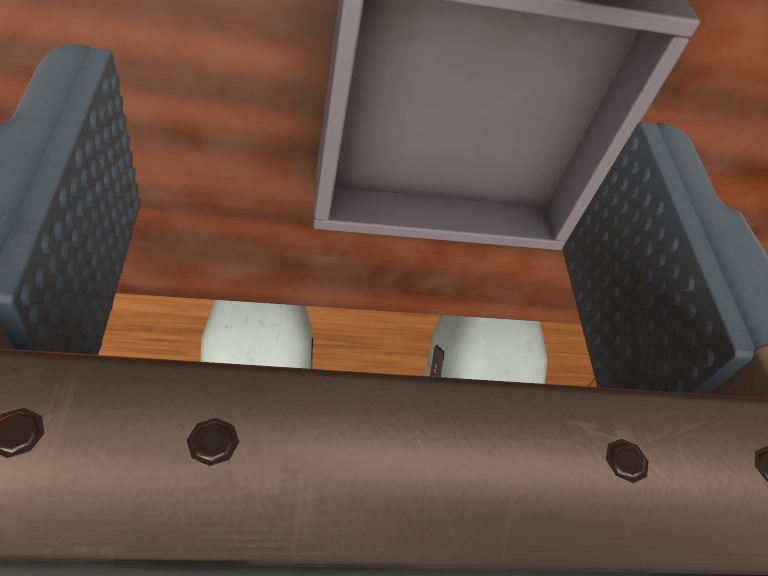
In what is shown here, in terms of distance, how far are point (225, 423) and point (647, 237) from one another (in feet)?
0.278

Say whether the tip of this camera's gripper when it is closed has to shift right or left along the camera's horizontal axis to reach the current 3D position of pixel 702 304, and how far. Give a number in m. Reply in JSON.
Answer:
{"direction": "right", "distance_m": 0.051}

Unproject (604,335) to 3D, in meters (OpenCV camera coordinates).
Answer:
(0.044, 0.009, 0.127)

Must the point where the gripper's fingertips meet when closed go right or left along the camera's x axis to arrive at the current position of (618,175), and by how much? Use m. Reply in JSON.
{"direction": "right", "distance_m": 0.048}

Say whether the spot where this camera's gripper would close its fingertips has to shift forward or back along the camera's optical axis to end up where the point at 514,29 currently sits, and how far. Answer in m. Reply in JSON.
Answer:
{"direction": "forward", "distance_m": 0.231}

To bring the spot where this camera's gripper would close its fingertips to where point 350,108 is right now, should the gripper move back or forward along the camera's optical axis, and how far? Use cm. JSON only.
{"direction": "forward", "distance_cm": 26.9}

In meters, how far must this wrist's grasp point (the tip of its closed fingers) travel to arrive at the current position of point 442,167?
0.320

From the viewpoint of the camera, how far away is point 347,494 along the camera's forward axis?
6.1cm

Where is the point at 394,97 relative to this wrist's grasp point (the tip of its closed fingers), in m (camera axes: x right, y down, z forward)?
(0.008, -0.092, 0.264)

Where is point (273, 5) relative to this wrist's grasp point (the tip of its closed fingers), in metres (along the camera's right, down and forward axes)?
(-0.059, -0.130, 0.222)

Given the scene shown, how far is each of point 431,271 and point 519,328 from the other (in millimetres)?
337

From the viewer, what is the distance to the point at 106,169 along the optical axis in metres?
0.109

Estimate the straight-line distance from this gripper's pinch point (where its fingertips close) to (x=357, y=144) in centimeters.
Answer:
30.1

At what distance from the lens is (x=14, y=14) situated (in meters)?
0.349

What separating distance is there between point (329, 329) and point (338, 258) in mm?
1450

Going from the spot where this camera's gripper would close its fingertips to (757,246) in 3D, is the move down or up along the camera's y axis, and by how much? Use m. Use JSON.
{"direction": "down", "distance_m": 0.018}

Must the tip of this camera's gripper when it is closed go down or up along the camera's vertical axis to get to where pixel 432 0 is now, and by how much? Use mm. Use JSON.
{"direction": "up", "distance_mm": 130}

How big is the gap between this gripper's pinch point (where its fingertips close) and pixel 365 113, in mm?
286

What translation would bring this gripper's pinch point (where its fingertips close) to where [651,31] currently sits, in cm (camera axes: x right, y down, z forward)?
(13.8, -10.6, 19.8)

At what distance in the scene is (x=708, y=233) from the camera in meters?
0.104
